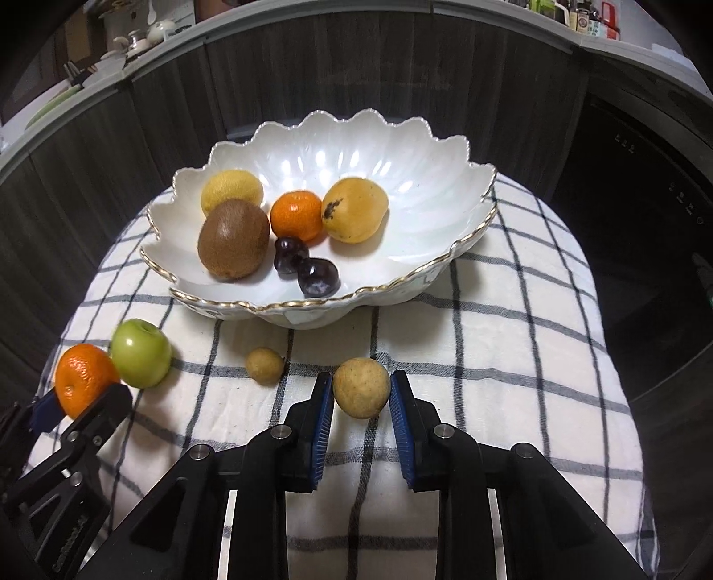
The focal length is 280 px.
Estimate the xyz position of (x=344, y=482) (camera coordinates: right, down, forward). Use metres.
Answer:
(-0.009, 0.094, 0.126)

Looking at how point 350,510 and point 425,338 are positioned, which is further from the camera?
point 425,338

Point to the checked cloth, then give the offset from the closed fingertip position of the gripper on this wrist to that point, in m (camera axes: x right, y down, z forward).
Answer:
[513,357], offset (0.103, -0.002, 0.036)

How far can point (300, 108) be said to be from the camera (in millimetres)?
590

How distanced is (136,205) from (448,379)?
3.679 feet

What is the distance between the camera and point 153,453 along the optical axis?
0.417ft

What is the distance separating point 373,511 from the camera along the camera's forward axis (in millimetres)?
116

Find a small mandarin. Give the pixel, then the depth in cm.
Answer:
(297,214), 19.8 cm

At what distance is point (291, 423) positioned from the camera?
8.4cm

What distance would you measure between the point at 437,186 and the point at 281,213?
14.3cm

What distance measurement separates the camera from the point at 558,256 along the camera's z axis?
220 mm

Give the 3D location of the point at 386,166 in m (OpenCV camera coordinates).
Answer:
(0.028, -0.155, 0.274)

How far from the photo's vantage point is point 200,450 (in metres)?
0.064

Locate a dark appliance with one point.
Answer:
(646, 201)

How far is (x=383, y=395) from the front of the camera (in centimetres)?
11.1

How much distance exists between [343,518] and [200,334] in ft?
0.527

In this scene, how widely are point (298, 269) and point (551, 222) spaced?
28.2cm

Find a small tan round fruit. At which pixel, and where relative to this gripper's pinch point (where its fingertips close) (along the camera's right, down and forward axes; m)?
(361, 387), offset (-0.001, -0.004, -0.021)

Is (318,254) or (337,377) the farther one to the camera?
(318,254)

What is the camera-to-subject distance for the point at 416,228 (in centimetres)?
22.4

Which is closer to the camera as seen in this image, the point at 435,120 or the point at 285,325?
the point at 285,325

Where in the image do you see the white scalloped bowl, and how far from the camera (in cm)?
(428, 188), 24.1 cm

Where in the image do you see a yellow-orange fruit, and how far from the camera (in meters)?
(355,210), 0.186 meters
